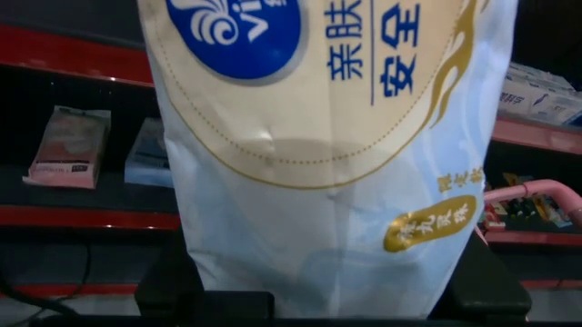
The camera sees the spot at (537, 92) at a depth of 19 inches.
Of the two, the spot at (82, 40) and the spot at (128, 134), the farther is the spot at (128, 134).
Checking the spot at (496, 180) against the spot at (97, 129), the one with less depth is the spot at (97, 129).
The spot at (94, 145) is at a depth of 26 inches.
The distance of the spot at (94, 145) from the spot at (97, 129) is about 2 inches.
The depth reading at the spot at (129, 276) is 36 inches.
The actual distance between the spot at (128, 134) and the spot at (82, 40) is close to 17 inches.
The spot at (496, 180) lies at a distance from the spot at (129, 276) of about 49 inches.
